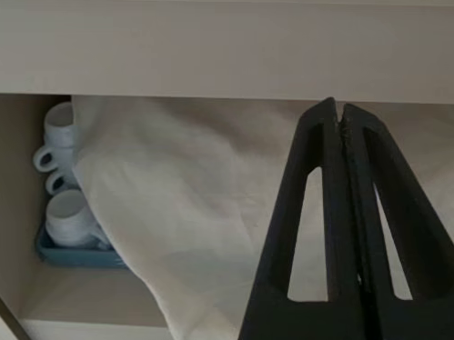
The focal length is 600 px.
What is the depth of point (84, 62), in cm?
44.0
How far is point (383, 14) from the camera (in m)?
0.39
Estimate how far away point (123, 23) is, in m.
0.41
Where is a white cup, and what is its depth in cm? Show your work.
Position in the image: (71, 223)
Endpoints: (55, 195), (82, 245)
Size in the image = √((82 − 55)² + (245 − 195)²) = 57 px
Physical size ≈ 7.5 cm
Depth = focal length × physical size / size in the image = 600 × 7.5 / 57 = 78.9 cm
